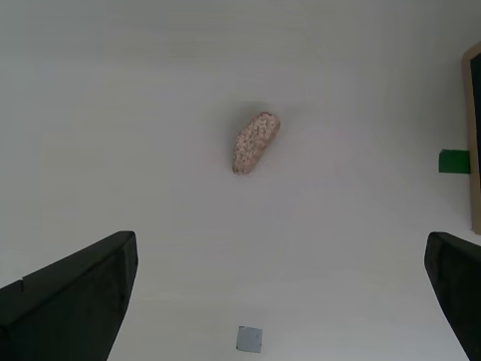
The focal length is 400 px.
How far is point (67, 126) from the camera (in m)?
0.415
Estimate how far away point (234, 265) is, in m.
0.403
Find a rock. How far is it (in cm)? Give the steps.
Position in the image: (255, 141)
Endpoints: (233, 169), (271, 114)
Apparent size = sqrt((271 - 233)^2 + (169 - 114)^2) = 67 px
Actual size: about 6.6 cm
Depth = focal length * actual size / apparent size = 400 * 6.6 / 67 = 39.4 cm
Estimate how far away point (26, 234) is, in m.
0.405
